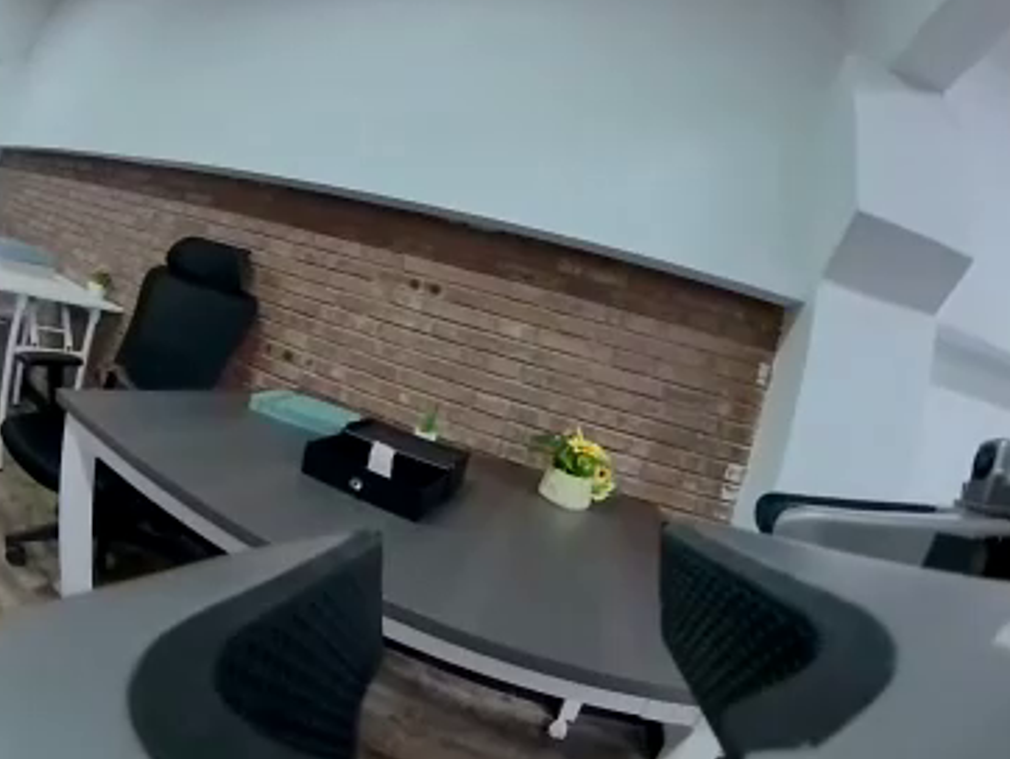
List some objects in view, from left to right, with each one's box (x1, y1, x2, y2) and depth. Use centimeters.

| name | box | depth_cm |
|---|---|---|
| black office chair | [0, 237, 257, 566] | 121.6 |
| black box | [301, 419, 469, 522] | 71.8 |
| potted yellow flower | [538, 427, 617, 511] | 95.4 |

